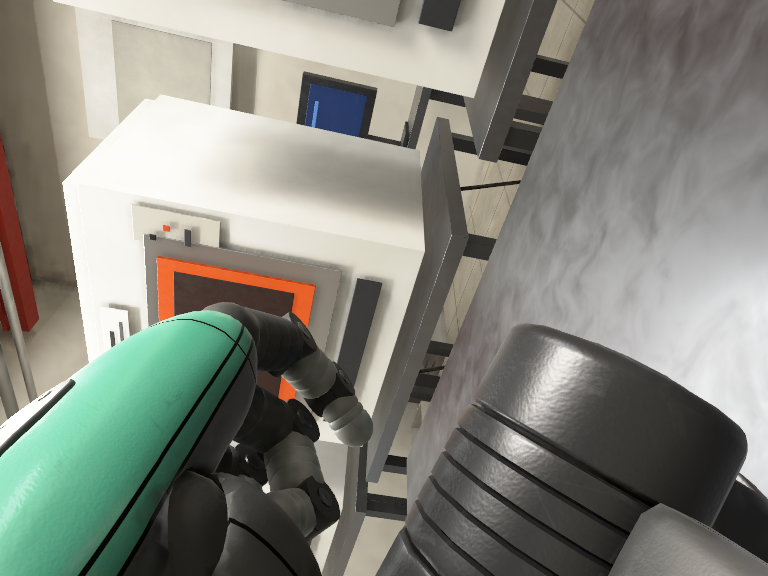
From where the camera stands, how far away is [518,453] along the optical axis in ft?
0.321

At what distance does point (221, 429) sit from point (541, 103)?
3.521 metres

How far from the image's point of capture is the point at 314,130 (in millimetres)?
2177

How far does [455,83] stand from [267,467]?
1351mm

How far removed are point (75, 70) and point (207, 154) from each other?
3376mm

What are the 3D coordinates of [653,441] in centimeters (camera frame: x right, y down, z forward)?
(4.3, 2.5, 9.1)

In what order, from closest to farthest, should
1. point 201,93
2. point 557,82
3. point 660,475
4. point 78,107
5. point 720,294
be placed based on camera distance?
1. point 660,475
2. point 720,294
3. point 557,82
4. point 201,93
5. point 78,107

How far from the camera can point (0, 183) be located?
4.219 metres

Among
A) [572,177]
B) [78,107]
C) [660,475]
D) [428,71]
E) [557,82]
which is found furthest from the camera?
[78,107]

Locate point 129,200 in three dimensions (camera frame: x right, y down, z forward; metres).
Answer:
(-0.720, -0.248, 1.612)

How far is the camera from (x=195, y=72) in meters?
4.225

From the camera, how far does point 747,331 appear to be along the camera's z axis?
0.402 meters

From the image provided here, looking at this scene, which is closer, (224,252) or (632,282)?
(632,282)

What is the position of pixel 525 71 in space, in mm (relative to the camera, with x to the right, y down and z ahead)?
(321, -491, 1292)

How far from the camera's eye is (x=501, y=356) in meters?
0.114

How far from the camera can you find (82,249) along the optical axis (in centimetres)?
174.6

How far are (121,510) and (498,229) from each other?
4.105 meters

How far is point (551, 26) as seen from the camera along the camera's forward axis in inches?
147.19

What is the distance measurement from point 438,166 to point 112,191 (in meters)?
1.037

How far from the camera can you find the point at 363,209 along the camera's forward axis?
5.918 ft

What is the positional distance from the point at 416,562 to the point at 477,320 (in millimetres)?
976

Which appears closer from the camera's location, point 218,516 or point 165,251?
point 218,516
